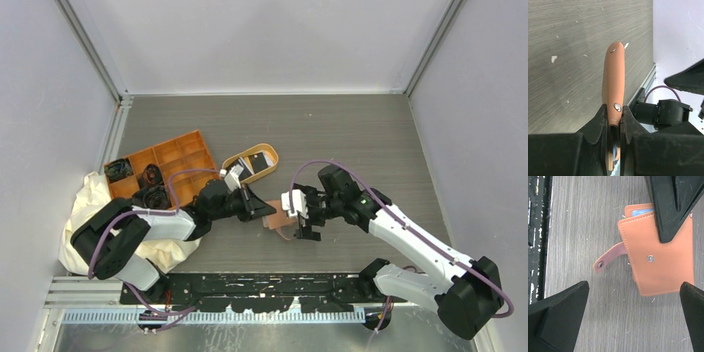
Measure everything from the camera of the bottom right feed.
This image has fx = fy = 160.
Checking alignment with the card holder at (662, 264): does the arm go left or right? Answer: Right
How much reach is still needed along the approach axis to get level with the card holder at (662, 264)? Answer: ~39 mm
